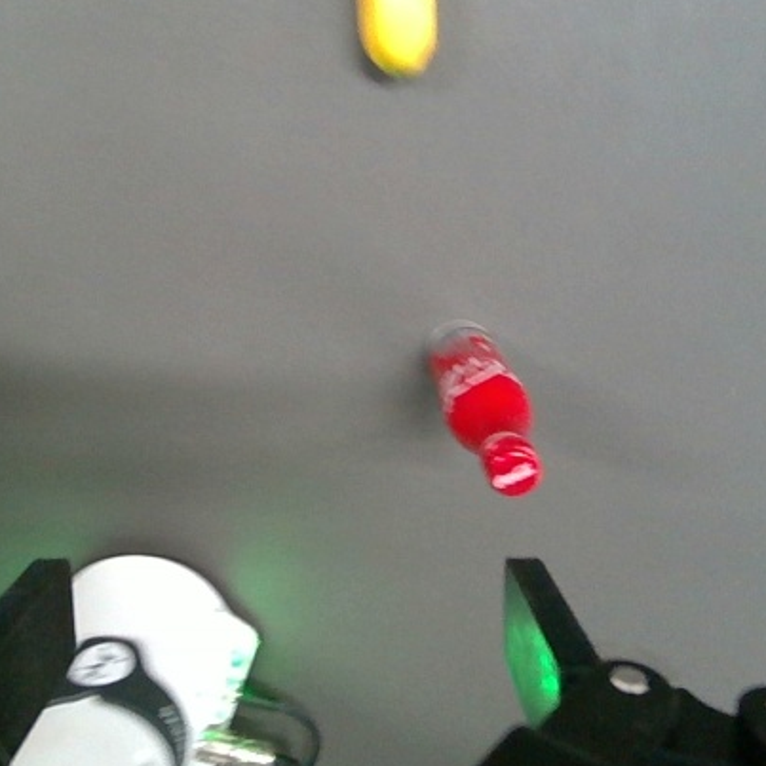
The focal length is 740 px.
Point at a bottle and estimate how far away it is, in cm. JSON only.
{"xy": [483, 402], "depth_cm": 41.6}
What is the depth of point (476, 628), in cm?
62.0
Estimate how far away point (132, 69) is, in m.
0.493
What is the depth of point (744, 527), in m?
0.593
